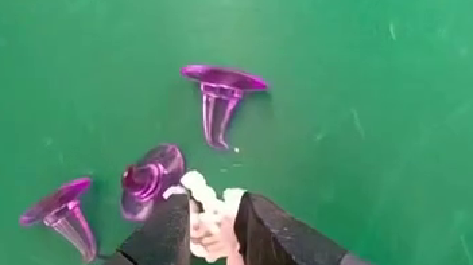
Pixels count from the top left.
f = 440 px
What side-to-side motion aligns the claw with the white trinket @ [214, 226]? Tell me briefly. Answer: That's 3 mm left.
